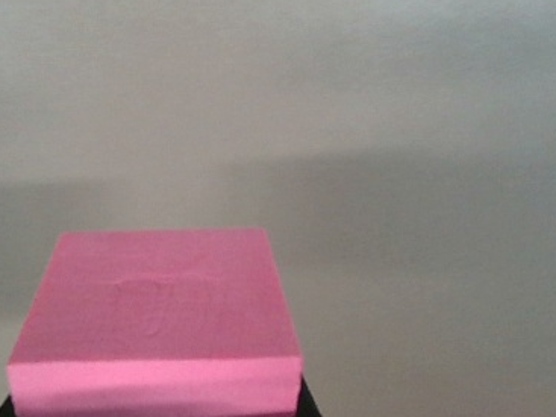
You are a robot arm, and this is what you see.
How much distance separates the camera from the point at (450, 282)? In centimetres, please. Round it. Digits only.
=> 36
What's the range from the camera to the point at (353, 88)? In centimetres, please. Round it. Digits only.
=> 32
Estimate the true distance between the point at (353, 88) and the point at (87, 175). In centimetres, please. Round it. Digits only.
=> 15
For the log: distance between the point at (471, 2) and the point at (270, 196)? In centimetres, please. Round it. Digits only.
=> 15
The point at (414, 111) from the point at (450, 282), distance? In centimetres, please. Round it. Digits only.
=> 11
Would you say the point at (250, 105) sits under 20 centimeters away from the camera? True or false?
=> false
Checking: how far is the point at (270, 196) from my camera right now? In centimetres, please. Round it. Digits only.
=> 33
